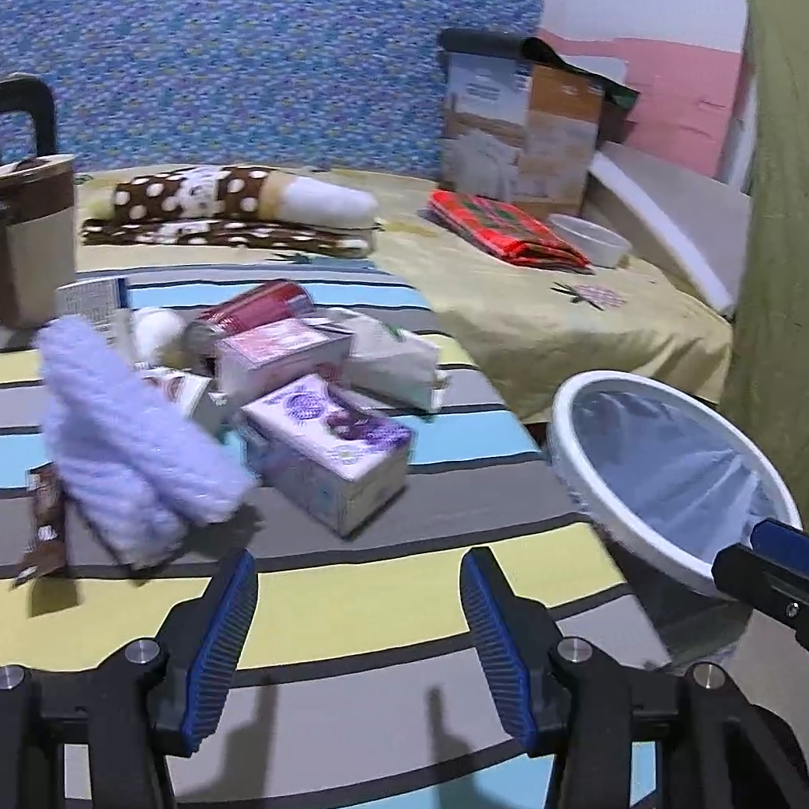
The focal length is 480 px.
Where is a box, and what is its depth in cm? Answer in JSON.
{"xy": [330, 455], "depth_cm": 20.5}
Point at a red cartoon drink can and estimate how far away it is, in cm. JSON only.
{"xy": [274, 301], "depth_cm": 29.4}
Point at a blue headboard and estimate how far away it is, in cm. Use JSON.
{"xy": [205, 41], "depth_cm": 94.9}
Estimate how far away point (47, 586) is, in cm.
16.5
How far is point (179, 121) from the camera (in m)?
1.086
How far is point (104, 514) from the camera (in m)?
0.171
